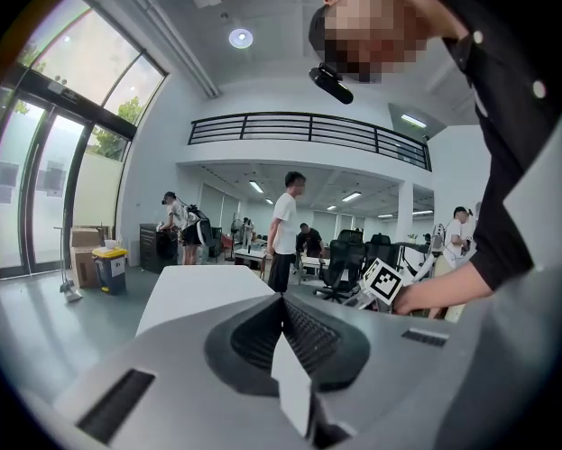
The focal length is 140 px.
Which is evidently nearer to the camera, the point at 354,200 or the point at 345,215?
the point at 354,200

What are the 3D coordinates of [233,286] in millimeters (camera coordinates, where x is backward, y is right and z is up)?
(-716, -273, -352)

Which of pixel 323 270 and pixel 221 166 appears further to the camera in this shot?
pixel 221 166

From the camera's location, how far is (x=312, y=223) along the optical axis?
5.91 metres

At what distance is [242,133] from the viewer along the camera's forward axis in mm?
2752

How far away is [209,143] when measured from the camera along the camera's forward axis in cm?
270.0

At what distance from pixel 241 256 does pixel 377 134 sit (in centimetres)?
404.5

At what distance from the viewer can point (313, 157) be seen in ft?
8.02

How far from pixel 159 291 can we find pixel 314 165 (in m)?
2.81

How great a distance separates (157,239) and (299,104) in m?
4.18

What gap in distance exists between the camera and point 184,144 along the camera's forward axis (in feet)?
9.48

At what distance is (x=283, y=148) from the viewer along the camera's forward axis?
98.76 inches

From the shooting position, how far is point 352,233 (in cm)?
162.1

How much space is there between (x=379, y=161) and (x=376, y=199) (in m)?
2.67

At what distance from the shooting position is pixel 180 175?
303.7cm

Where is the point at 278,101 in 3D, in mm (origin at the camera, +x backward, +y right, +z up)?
(-2735, -62, 3104)

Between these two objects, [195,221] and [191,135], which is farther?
[191,135]

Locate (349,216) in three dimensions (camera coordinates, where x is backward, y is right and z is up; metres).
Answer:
(-5.719, 3.059, 0.366)

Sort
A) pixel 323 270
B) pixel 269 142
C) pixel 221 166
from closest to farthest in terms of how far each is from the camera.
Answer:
pixel 323 270 < pixel 269 142 < pixel 221 166

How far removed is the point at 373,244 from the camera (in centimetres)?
206.6

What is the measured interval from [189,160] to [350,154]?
11.752ft

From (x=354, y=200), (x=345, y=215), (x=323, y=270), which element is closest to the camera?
(x=323, y=270)

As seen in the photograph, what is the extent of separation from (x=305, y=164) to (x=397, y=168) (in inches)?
78.49
